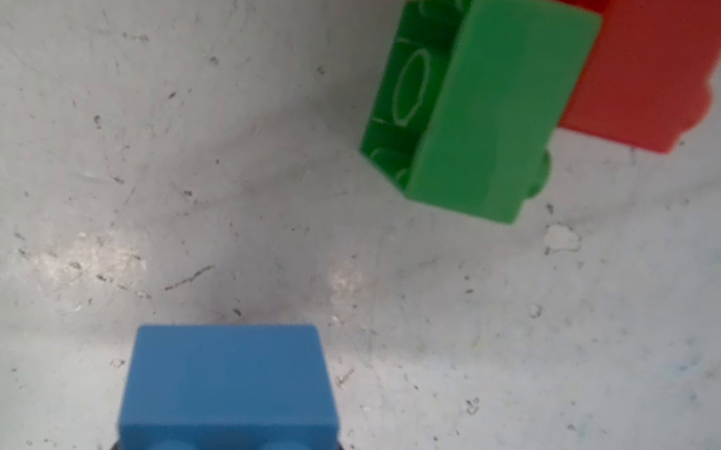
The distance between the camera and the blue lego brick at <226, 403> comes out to 7 cm.
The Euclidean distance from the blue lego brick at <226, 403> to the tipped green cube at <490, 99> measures 6 cm.
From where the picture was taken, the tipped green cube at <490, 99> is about 8 cm away.
